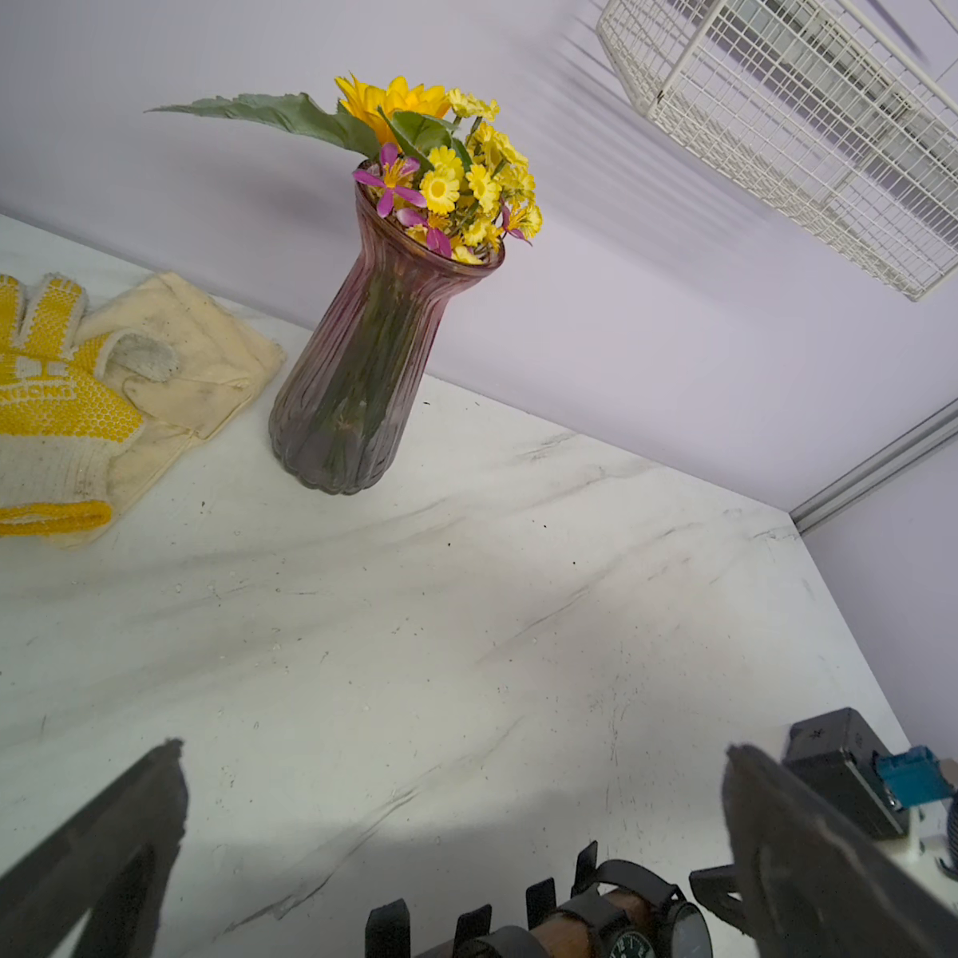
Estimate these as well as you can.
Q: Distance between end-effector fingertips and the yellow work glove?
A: ~372 millimeters.
